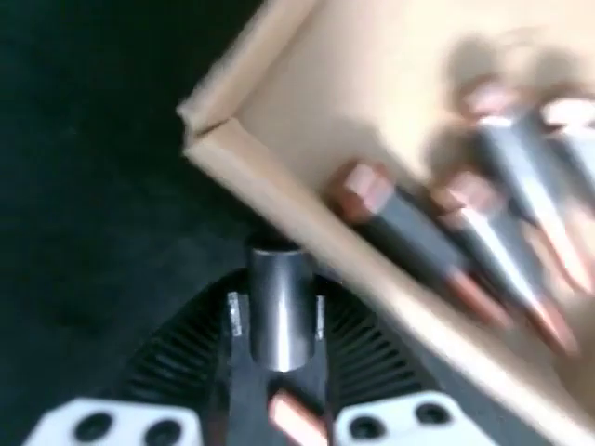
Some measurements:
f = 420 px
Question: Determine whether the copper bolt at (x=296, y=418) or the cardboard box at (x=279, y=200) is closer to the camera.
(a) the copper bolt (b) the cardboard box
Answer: b

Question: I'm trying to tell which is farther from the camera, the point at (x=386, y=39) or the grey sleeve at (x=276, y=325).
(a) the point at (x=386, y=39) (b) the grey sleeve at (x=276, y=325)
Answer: a

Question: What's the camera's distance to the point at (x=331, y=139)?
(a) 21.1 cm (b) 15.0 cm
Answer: b

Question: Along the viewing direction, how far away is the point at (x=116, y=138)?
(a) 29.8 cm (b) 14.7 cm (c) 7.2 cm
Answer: b

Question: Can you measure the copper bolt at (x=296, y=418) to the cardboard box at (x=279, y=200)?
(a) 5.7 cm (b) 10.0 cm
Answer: b

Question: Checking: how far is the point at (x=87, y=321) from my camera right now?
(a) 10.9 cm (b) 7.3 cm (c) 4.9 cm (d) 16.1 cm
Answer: d

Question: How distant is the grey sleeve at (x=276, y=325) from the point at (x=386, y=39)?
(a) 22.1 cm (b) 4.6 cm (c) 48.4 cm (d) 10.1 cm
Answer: d

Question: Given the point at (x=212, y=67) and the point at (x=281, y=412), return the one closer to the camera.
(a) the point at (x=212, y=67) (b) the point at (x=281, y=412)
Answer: a

